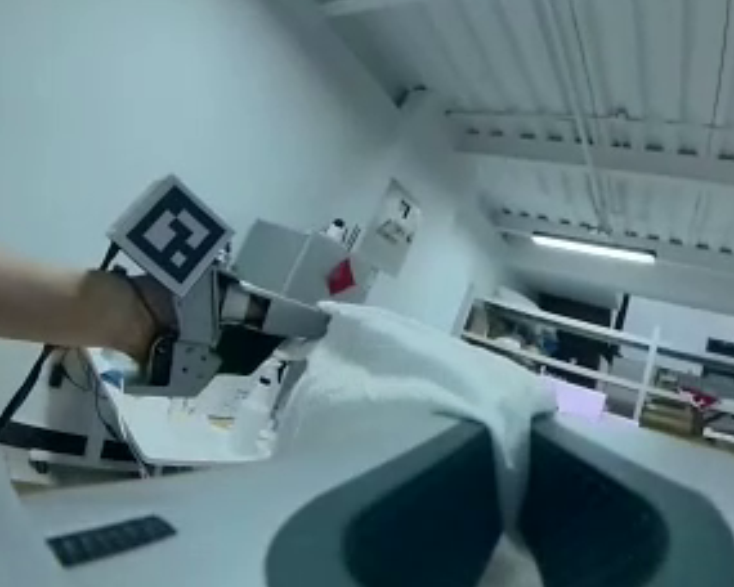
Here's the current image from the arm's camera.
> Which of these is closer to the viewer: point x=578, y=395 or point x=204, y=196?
Point x=204, y=196, I think.
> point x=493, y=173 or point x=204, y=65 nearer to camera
Point x=204, y=65 is the nearer one.
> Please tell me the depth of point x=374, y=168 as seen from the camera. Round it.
9 ft, roughly.
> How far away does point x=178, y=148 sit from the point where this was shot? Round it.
Depth: 6 ft.
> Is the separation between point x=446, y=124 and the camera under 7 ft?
no
